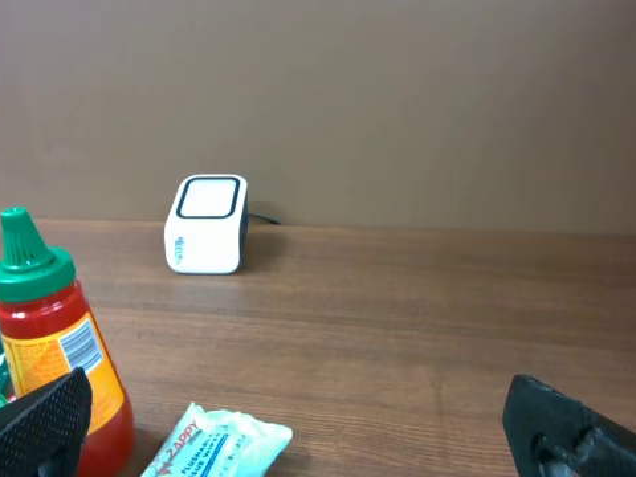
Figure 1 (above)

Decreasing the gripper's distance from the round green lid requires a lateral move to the left.
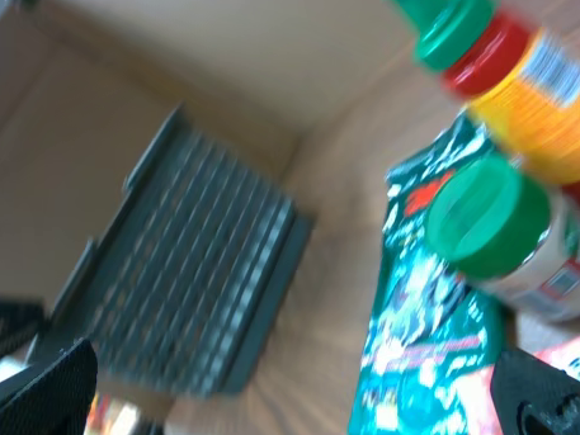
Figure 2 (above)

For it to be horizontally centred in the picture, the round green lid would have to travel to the left.
